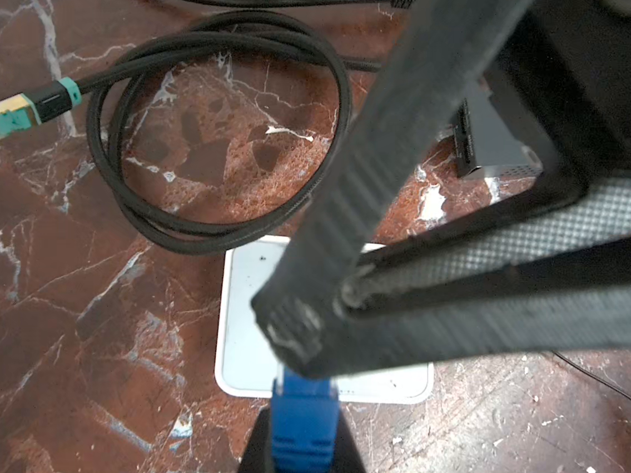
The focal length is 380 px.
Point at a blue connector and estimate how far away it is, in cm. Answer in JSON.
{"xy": [318, 398], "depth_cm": 7.3}
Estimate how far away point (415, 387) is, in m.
0.18
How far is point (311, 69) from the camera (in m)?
0.22
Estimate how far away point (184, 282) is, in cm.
19.8
